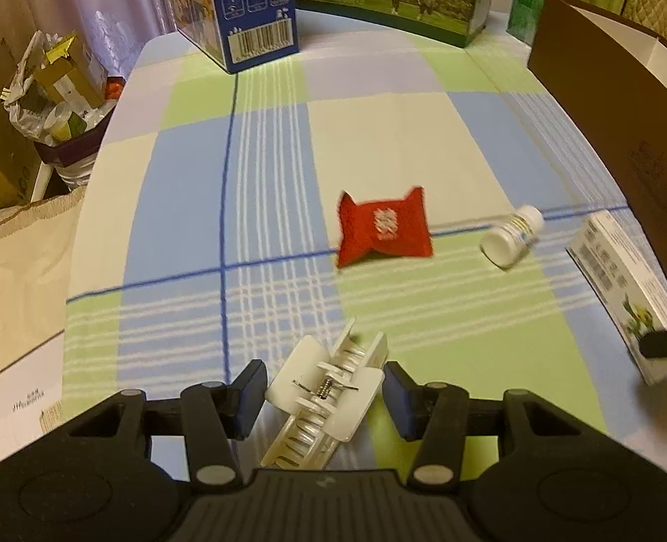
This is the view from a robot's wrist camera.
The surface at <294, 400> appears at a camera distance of 0.14 m.
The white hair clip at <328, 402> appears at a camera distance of 0.15 m.
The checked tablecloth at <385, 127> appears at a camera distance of 0.31 m.
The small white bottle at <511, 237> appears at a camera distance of 0.22 m.
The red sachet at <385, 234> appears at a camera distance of 0.23 m.
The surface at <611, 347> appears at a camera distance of 0.20 m.
